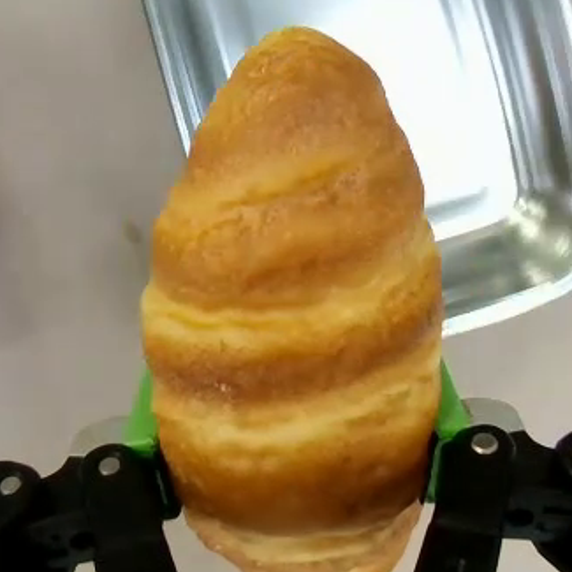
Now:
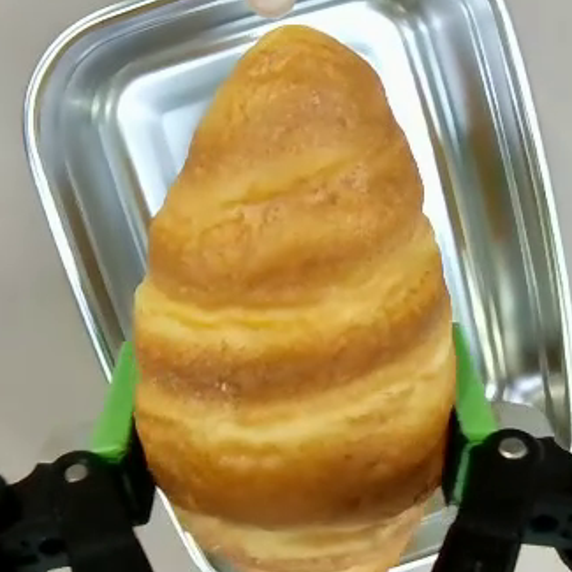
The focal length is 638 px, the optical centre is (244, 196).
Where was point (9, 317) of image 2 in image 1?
[76, 99]
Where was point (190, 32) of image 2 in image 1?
out of view
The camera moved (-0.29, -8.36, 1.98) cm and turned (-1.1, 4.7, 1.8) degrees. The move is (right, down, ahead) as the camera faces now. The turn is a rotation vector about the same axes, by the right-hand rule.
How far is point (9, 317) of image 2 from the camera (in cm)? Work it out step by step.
Same point in image 1: (76, 99)
Lens distortion: too large to triangulate
Estimated depth ≈ 21.5 cm
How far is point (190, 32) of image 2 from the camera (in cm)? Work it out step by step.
Same point in image 1: out of view, so can't triangulate
Estimated depth ≈ 18.6 cm
